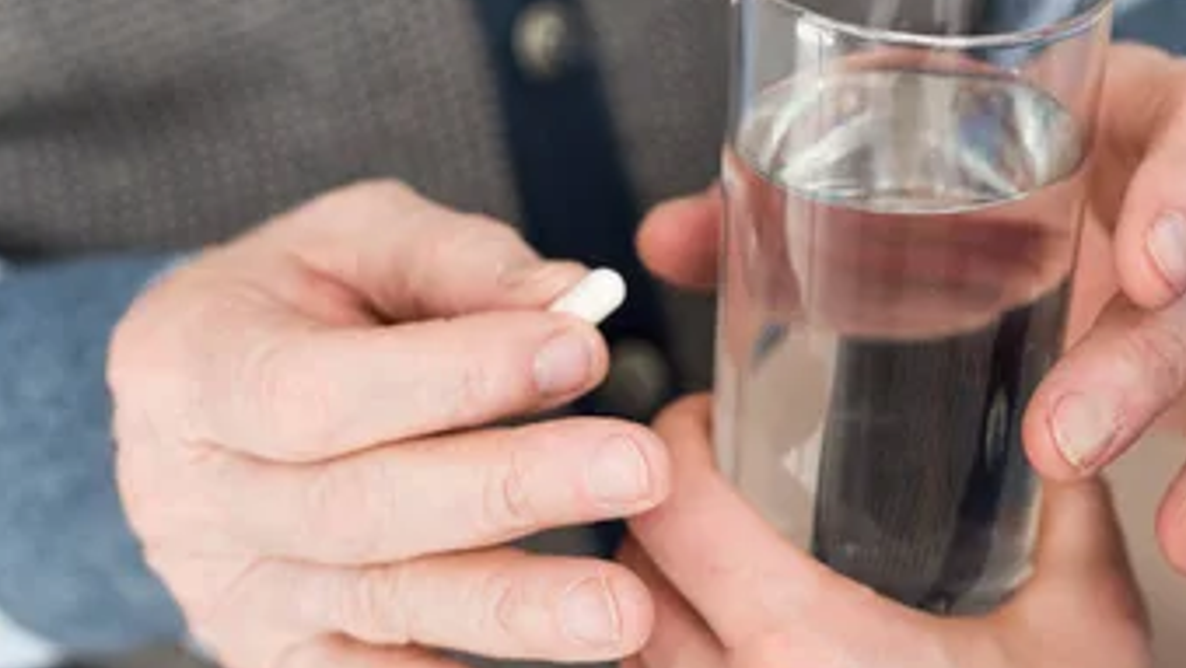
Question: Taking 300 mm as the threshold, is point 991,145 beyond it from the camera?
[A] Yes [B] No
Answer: A

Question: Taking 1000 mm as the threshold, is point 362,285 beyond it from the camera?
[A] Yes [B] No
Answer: B

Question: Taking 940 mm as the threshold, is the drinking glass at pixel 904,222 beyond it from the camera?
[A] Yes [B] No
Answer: B

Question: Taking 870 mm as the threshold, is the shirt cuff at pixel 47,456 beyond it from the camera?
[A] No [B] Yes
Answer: A

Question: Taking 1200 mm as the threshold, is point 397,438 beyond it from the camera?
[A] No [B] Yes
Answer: A

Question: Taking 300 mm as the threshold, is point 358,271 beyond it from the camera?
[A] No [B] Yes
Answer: B

